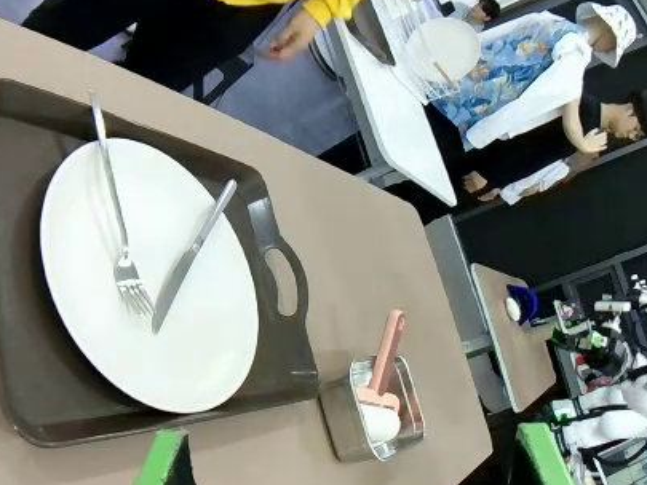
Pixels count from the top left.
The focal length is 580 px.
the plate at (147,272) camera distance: 495mm.
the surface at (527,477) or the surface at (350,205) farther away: The surface at (350,205).
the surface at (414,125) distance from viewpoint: 1749mm.
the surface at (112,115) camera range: 514mm.
